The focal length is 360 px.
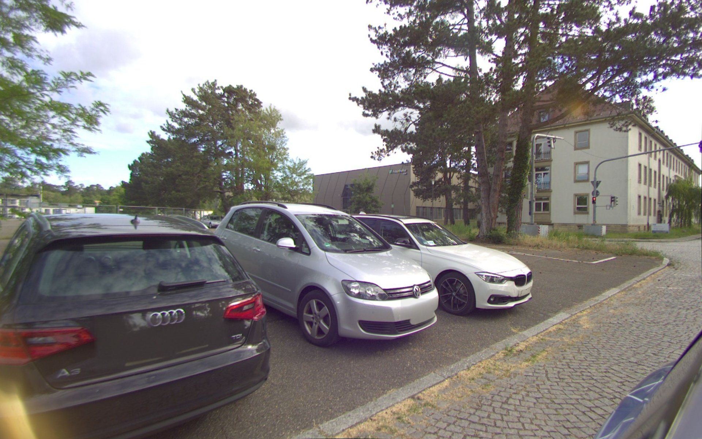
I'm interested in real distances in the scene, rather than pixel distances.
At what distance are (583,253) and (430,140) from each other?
24.4ft

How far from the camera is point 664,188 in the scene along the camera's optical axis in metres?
48.6

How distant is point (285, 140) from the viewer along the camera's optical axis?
143 feet

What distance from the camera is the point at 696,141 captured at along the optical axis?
26.5 meters

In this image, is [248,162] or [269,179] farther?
[269,179]

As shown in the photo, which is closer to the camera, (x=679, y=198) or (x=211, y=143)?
(x=211, y=143)

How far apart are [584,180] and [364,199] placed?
25.0 metres

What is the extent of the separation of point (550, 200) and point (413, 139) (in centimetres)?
3395

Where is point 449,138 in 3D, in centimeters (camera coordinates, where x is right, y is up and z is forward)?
(405, 290, 1426)

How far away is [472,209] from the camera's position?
42.2 metres

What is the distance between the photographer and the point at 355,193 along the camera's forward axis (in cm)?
4967

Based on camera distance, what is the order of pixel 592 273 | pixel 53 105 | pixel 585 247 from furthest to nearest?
pixel 585 247
pixel 592 273
pixel 53 105

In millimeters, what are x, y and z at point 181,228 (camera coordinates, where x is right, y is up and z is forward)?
(-1204, -89, 2660)

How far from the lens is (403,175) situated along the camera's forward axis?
59.9 m

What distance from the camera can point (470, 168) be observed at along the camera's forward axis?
4617cm

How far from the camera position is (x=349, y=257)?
4.30 metres

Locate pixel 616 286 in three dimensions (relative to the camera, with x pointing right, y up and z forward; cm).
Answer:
(622, -157, 834)

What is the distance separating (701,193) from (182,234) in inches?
2539

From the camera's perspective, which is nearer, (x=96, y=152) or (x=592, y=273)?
(x=592, y=273)

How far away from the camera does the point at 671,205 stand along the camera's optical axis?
52.5 m

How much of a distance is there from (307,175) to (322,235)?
38.7m

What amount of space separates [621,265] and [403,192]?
48.7 metres

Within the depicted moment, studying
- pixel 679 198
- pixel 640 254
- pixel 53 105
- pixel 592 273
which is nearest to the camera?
pixel 53 105
